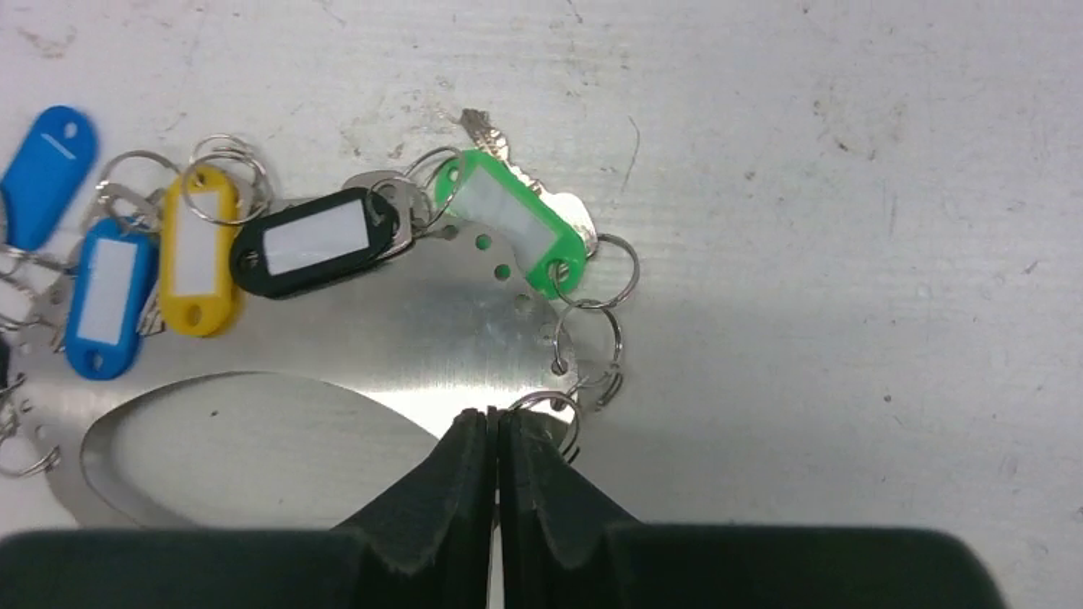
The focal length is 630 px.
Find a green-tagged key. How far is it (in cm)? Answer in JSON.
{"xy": [494, 201], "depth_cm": 17.0}
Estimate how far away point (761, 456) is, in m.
0.168
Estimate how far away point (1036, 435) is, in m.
0.159
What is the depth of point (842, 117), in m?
0.160
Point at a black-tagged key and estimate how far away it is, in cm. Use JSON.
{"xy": [321, 241], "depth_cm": 16.9}
